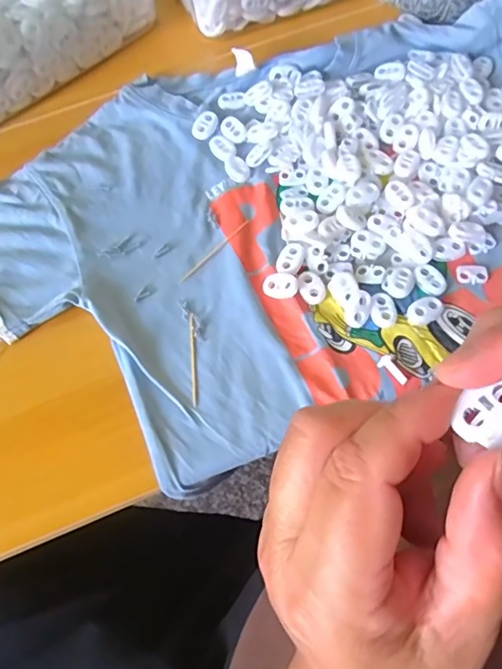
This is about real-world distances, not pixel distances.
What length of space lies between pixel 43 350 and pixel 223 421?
12.2cm

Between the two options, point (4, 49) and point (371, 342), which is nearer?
point (371, 342)

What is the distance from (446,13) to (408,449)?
0.40 metres

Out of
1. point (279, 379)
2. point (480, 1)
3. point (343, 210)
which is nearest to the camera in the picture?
point (279, 379)

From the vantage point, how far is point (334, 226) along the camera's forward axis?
1.101ft

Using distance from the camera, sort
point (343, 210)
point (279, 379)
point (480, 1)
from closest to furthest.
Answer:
point (279, 379) < point (343, 210) < point (480, 1)

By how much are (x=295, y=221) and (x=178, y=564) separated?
0.798ft

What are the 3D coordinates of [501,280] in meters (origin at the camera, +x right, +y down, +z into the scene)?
(0.153, -0.033, 0.322)

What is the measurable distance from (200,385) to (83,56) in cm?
28.4

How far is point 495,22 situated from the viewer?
37.8 cm

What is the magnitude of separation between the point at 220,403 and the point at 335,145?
0.20 m

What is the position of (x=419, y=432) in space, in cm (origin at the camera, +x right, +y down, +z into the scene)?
(4.6, 2.7, 14.2)

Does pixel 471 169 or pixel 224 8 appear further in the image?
pixel 224 8

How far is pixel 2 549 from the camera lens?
27.5cm

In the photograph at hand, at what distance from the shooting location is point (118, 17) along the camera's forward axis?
409 mm

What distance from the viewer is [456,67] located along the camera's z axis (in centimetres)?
38.1

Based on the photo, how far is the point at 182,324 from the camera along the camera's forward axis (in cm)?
32.2

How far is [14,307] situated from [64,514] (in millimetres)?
132

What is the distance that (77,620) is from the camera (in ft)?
1.07

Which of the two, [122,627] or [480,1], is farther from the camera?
[480,1]

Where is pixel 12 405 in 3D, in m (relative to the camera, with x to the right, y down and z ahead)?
(-0.140, 0.041, 0.308)

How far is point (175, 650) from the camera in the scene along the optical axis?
320 mm

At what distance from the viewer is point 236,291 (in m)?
0.33
